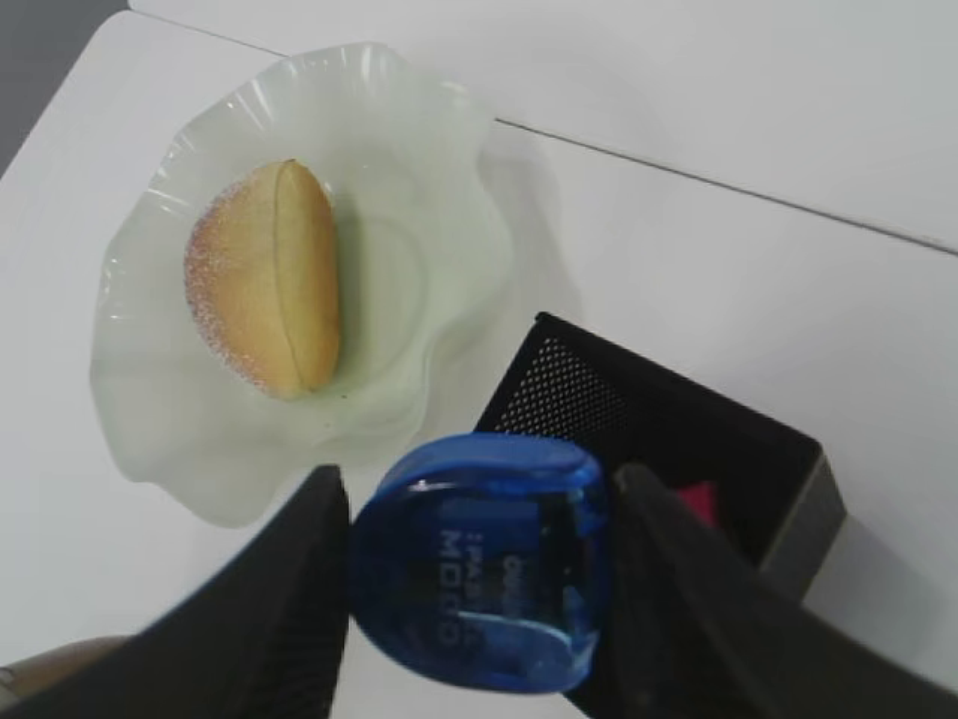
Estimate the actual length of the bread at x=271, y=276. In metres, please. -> It comes to about 0.106 m.
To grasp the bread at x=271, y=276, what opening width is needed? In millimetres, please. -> That'd be about 65 mm.
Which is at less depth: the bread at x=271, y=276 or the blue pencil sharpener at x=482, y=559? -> The blue pencil sharpener is closest.
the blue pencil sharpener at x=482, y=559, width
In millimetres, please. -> I'd say 37 mm.
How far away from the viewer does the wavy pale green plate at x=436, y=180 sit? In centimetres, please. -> About 34.0 cm from the camera.
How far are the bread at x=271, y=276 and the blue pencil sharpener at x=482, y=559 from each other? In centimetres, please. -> The distance is about 23.8 cm.
